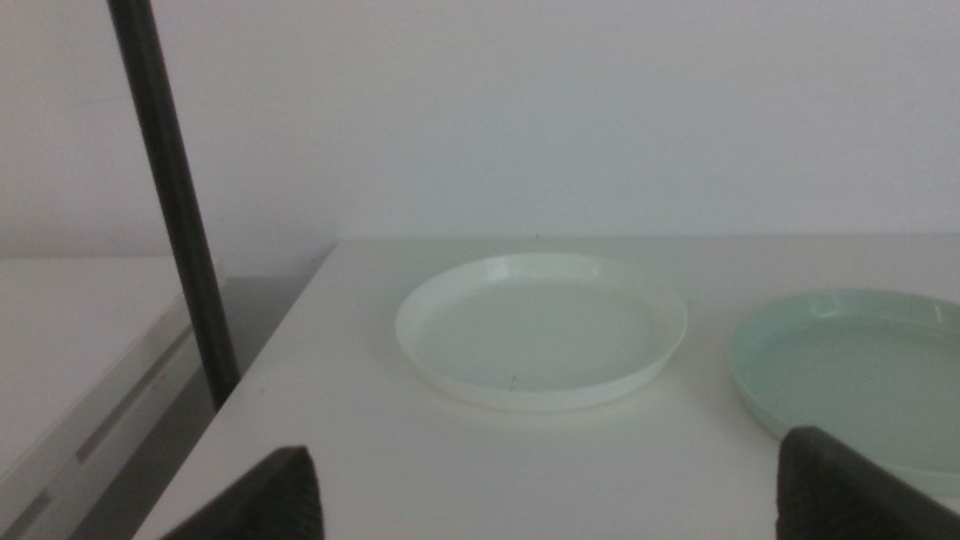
(1) How much further along its pointing direction must the tool tip go to reach the level of the dark upright pole located at column 175, row 190 (centimetres)? Tell me briefly.
Solution: 31.3 centimetres from the fingertips.
(2) How much further along its pointing direction must the tool tip go to reach the level of the white bowl located at column 543, row 326 (centimetres)? Tell me briefly.
Solution: 38.0 centimetres from the fingertips.
(3) How much further along its pointing direction must the tool tip go to reach the level of the green bowl located at column 906, row 382 (centimetres)? Tell me briefly.
Solution: 30.7 centimetres from the fingertips.
(4) I need to line up with the dark upright pole located at column 175, row 190. How far sideways (centimetres)? Tell me briefly.
Solution: Roughly 20.1 centimetres left.
(5) How big is the sideways gap from the hand to the green bowl located at column 906, row 382, and which way (centimetres)? Tell me briefly.
Solution: Approximately 22.2 centimetres right.
